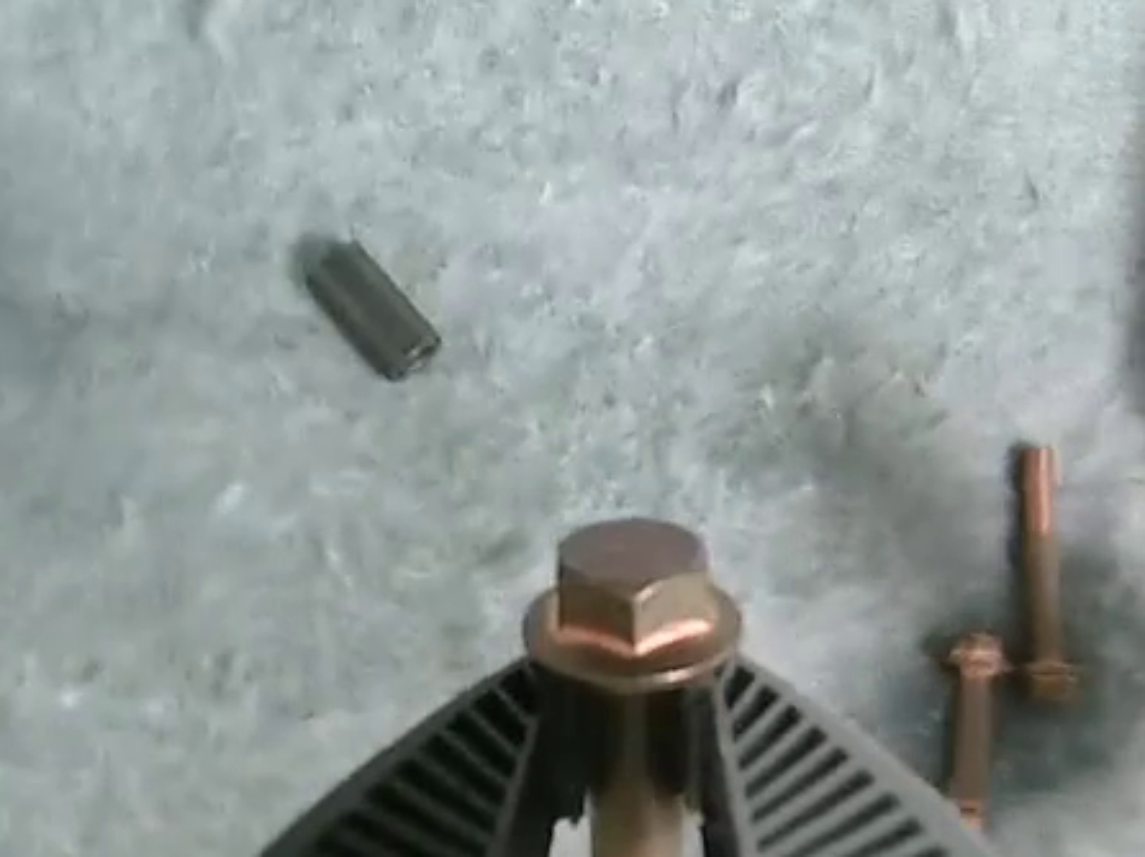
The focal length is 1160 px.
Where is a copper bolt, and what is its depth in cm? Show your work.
Location: (1051, 681)
Edges: (1044, 447), (1050, 701)
Span in pixels = sqrt((1050 - 1044)^2 + (701 - 447)^2) = 254 px
Actual span: about 7.2 cm
Depth = focal length * actual span / span in pixels = 1160 * 7.2 / 254 = 32.9 cm
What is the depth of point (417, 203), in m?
0.314
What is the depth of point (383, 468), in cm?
29.8
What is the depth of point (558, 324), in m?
0.315
